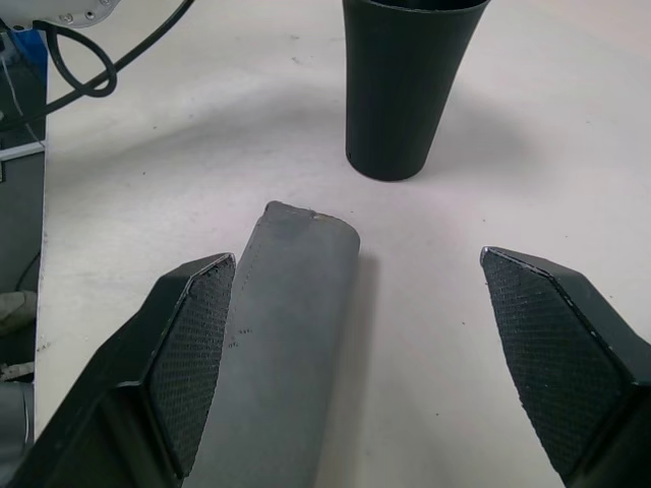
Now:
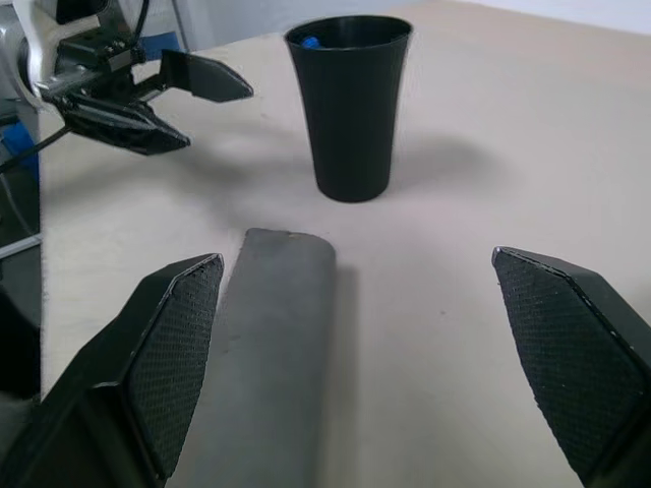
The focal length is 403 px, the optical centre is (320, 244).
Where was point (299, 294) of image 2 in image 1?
[318, 289]
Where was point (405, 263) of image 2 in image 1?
[430, 261]
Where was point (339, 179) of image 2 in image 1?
[372, 153]
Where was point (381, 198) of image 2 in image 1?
[415, 180]
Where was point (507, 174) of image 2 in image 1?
[552, 173]
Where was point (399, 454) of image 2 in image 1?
[399, 475]
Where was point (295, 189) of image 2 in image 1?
[321, 154]
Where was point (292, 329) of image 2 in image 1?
[307, 330]
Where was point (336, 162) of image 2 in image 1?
[372, 135]
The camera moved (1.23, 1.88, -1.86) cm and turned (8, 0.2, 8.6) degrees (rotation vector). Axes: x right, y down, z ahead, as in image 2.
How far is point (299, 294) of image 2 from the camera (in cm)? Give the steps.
In image 1: (318, 289)
Lens distortion: small
Without the rotation = (318, 289) rotated by (-8, -0.2, -8.6) degrees = (328, 347)
Shift in y = 347 − 294 = 53 px
Pixels from centre = 347 − 244 = 103 px
Depth = (focal length × move down − pixels from centre × move ahead) / shift = (403 × 1.88 − 103 × (-1.86)) / 53 = (757.64 − (-191.58)) / 53 = 949.22 / 53 = 17.9 cm
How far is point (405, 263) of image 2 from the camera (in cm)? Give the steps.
In image 1: (430, 261)
Lens distortion: small
Without the rotation = (430, 261) rotated by (-8, -0.2, -8.6) degrees = (435, 301)
Shift in y = 301 − 263 = 38 px
Pixels from centre = 301 − 244 = 57 px
Depth = (focal length × move down − pixels from centre × move ahead) / shift = (403 × 1.88 − 57 × (-1.86)) / 38 = (757.64 − (-106.02)) / 38 = 863.66 / 38 = 22.7 cm
